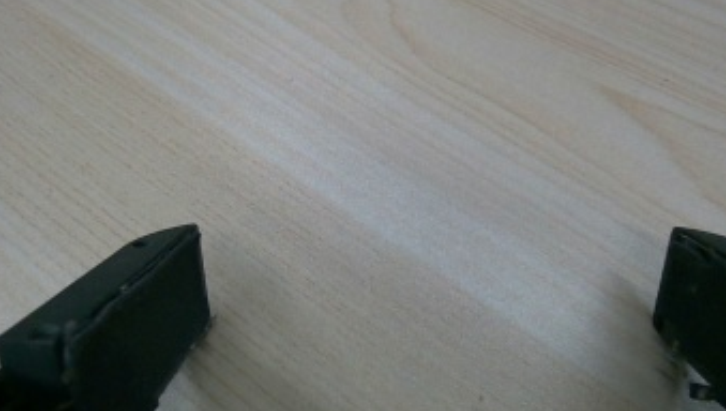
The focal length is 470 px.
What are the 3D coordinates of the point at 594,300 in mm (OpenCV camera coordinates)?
(50, 21, 97)

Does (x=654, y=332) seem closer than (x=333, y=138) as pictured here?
Yes

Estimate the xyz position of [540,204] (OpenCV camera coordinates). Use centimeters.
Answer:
(4.2, 0.0, 10.8)

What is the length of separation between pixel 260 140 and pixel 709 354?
104 mm

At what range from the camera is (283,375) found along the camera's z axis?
3.70 inches

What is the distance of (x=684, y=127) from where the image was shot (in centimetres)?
11.6

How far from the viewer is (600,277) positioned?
99mm

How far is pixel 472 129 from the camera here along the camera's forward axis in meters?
0.12

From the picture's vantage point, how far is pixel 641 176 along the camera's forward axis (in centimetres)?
11.0

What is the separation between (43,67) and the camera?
0.448 feet

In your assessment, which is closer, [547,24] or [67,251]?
[67,251]

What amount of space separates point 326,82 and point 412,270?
5.8 centimetres

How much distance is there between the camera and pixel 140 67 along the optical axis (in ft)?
0.44

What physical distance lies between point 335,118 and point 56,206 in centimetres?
7.0

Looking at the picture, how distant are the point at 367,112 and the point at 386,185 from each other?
0.02 metres

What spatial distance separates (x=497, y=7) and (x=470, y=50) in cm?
2.0

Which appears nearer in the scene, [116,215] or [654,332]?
[654,332]

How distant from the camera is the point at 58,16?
0.15m

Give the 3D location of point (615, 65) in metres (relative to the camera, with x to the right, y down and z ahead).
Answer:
(0.071, -0.039, 0.126)

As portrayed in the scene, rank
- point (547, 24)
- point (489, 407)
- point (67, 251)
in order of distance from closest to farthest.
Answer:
point (489, 407) < point (67, 251) < point (547, 24)

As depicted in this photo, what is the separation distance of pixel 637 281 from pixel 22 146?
153 mm

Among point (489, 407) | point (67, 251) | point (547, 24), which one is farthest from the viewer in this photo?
point (547, 24)

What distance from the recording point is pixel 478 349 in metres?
0.09
